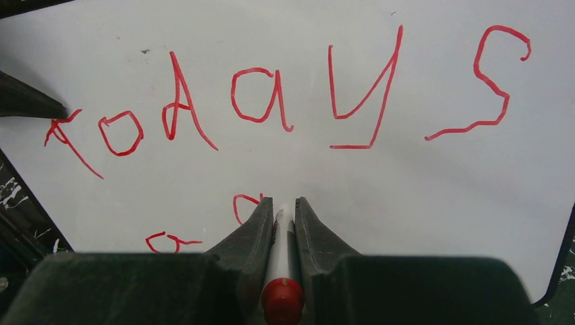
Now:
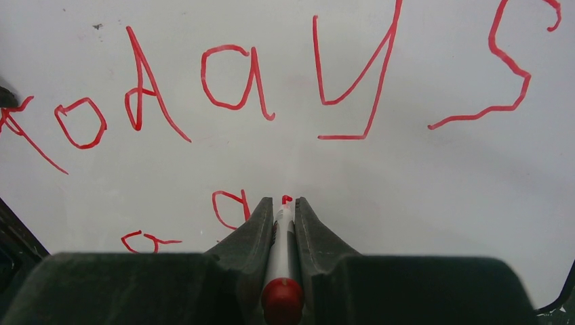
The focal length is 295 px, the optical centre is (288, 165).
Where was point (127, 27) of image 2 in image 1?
[171, 52]
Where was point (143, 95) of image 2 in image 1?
[179, 109]
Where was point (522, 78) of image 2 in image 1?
[502, 98]
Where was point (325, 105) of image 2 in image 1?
[336, 119]
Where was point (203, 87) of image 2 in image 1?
[232, 103]
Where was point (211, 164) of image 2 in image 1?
[234, 170]
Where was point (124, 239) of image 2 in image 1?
[148, 239]
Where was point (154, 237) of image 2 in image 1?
[177, 238]
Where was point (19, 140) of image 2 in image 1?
[63, 148]
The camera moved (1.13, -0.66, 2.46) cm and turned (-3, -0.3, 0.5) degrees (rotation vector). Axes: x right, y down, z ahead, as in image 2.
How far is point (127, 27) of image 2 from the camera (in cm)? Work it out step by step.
Same point in image 1: (171, 52)
Lens distortion: small
Without the rotation = (171, 52) rotated by (3, 0.3, -0.5) degrees = (169, 35)
Shift in x = 169 - 127 = 42 px
Pixels from centre = 169 - 288 = -119 px
Depth = (focal length * move right - pixels from centre * move ahead) / shift = (295 * 1.13 - (-119) * 2.46) / 42 = (333.35 - (-292.74)) / 42 = 626.09 / 42 = 14.9 cm
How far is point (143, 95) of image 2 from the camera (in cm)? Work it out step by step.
Same point in image 1: (179, 109)
Lens distortion: small
Without the rotation = (179, 109) rotated by (3, 0.3, -0.5) degrees = (179, 94)
Shift in x = 179 - 143 = 36 px
Pixels from centre = 179 - 288 = -109 px
Depth = (focal length * move right - pixels from centre * move ahead) / shift = (295 * 1.13 - (-109) * 2.46) / 36 = (333.35 - (-268.14)) / 36 = 601.49 / 36 = 16.7 cm
